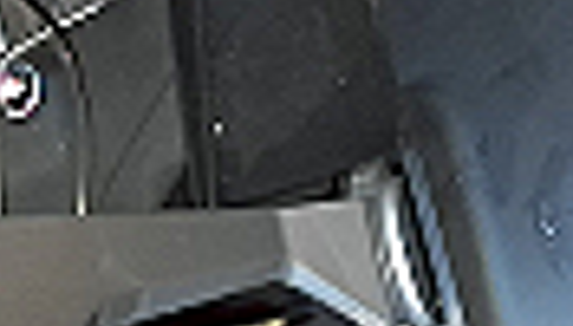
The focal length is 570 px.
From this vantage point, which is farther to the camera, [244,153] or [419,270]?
[244,153]

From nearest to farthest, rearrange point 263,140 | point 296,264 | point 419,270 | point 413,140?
point 296,264 < point 419,270 < point 413,140 < point 263,140

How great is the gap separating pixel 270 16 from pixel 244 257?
14.15 inches

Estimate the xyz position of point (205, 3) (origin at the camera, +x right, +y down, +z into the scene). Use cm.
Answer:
(-7.8, -15.7, 57.4)

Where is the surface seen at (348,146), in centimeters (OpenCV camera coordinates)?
(5.1, -1.3, 45.7)

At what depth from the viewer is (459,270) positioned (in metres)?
0.38

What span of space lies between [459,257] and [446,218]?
2.8cm

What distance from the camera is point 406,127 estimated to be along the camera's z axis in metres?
0.41

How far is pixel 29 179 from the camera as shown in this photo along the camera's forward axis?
57.1 centimetres

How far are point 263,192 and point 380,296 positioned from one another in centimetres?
19.8

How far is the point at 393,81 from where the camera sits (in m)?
0.43

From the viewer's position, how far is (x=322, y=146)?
0.47 meters

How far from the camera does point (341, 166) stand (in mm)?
455

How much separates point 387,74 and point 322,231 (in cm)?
22.2

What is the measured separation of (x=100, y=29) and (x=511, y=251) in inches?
16.88

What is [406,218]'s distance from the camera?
0.34 m

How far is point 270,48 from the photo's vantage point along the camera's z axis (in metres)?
0.52

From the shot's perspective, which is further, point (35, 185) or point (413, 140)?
point (35, 185)

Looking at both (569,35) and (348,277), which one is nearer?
(348,277)

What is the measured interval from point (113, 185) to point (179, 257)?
1.193ft

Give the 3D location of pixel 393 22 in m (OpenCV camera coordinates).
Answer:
(0.084, -0.108, 0.436)

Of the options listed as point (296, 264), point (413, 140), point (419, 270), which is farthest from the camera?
point (413, 140)

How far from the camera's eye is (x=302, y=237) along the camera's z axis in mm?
255
